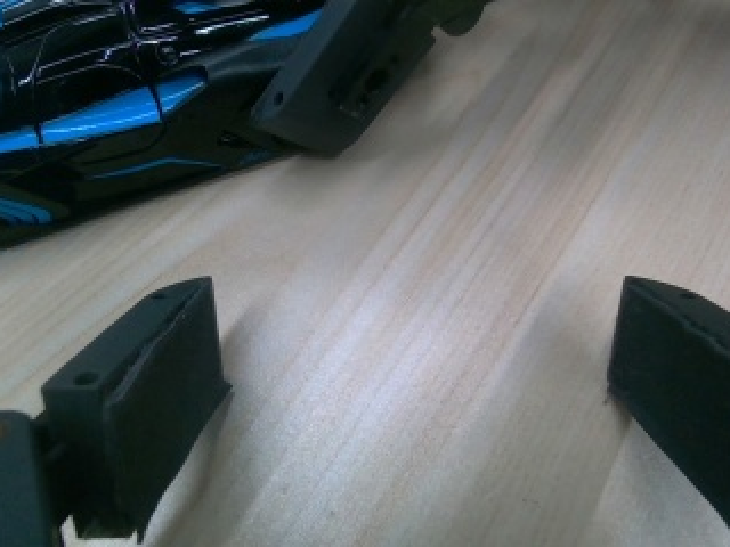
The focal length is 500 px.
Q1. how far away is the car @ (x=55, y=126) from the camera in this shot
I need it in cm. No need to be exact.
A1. 11 cm

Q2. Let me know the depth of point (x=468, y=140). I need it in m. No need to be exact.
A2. 0.14 m

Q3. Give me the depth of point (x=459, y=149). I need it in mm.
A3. 136 mm

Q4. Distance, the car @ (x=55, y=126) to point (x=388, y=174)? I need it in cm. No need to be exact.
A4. 8 cm

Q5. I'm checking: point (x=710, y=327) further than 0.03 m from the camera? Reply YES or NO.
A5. YES

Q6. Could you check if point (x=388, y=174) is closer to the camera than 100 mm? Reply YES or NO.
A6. NO

